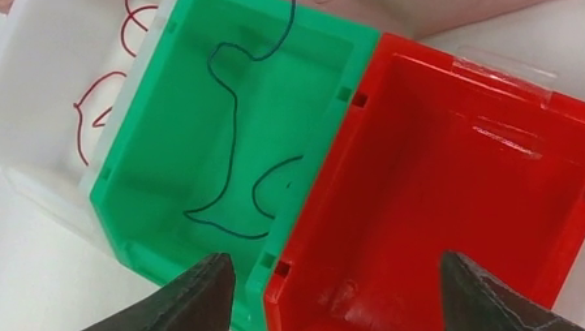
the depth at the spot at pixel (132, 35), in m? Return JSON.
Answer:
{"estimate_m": 0.435}
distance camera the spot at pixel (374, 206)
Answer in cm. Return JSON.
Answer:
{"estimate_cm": 32.9}
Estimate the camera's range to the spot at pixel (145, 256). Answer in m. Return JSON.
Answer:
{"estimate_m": 0.345}
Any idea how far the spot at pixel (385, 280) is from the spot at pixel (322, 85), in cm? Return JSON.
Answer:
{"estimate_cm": 13.0}
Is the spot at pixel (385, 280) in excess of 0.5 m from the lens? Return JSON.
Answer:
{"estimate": false}
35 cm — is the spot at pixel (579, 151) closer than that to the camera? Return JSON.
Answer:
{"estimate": true}
